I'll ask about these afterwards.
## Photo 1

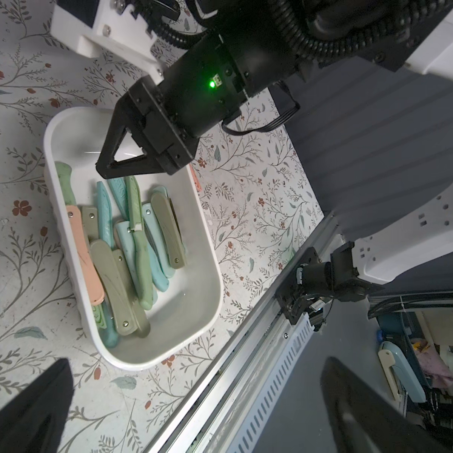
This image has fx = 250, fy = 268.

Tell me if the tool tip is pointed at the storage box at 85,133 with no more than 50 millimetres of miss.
no

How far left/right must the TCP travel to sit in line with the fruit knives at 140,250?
64 millimetres to the left

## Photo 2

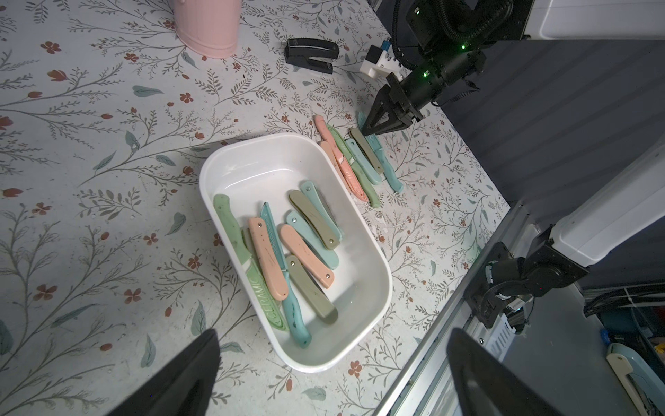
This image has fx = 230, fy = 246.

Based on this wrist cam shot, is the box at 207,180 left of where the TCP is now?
yes

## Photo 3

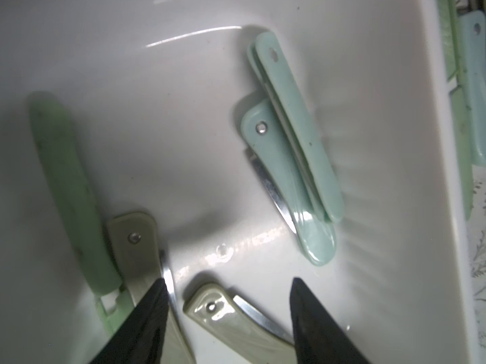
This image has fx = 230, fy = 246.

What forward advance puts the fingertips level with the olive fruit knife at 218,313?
approx. 17 millimetres

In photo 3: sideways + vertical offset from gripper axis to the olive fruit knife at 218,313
5 millimetres to the left and 43 millimetres down

